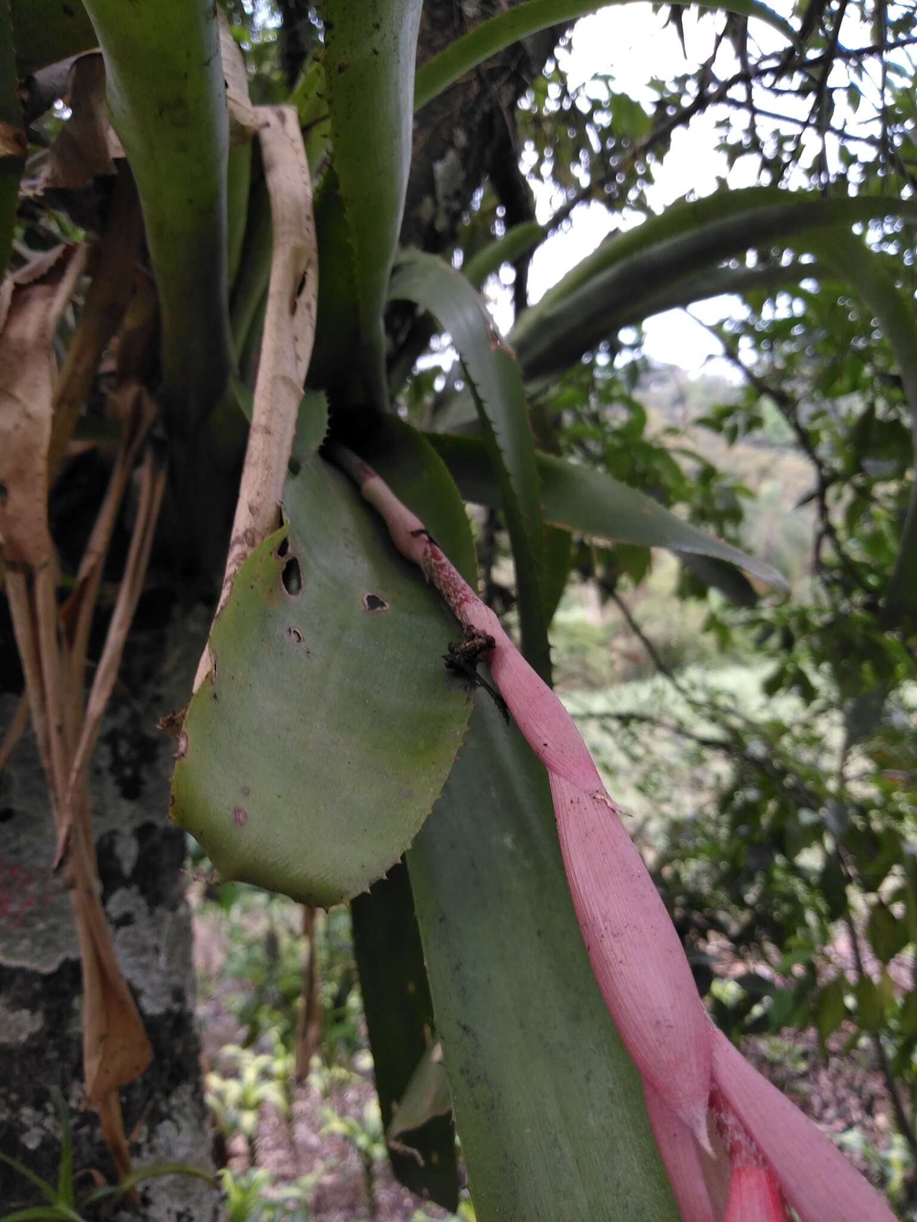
Distance of the dried brown leaf at (277,341) from camera < 3.9 inches? no
What's the range from the camera to point (143,839)? [inches] Round it. about 14 inches
Need depth of the green leaf at (517,975) from the camera. [inches] Round it. about 8 inches
how far is the broad green leaf at (319,705) from the arching leaf at (495,423) in real life
[inches] Round it. about 4 inches
Given the broad green leaf at (319,705) and the arching leaf at (495,423), return the one closer to the camera. the broad green leaf
